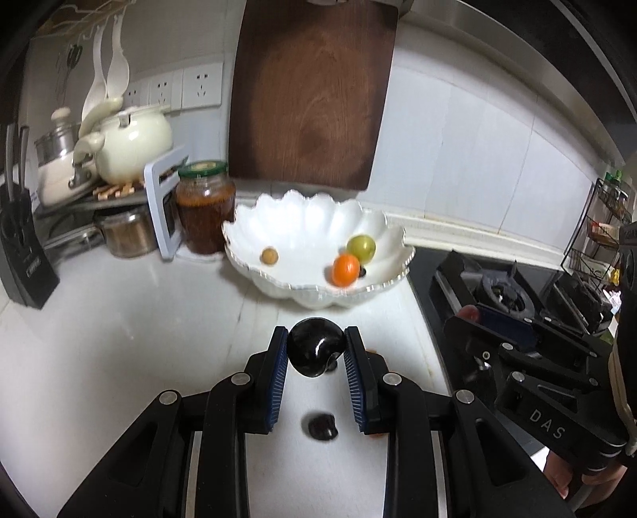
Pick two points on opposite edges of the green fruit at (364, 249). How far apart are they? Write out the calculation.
Physical span ≈ 4.6 cm
Opposite edges: (351, 237), (373, 257)
Apparent span = √((373 − 351)² + (257 − 237)²) = 30 px
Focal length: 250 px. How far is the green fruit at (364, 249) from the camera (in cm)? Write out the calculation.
Distance = focal length × physical span / apparent span = 250 × 4.6 / 30 = 38.3 cm
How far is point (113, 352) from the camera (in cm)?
21.6
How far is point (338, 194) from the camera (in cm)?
48.3
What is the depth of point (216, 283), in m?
0.34
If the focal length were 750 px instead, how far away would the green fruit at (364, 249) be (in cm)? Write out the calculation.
Distance = focal length × physical span / apparent span = 750 × 4.6 / 30 = 115.0 cm
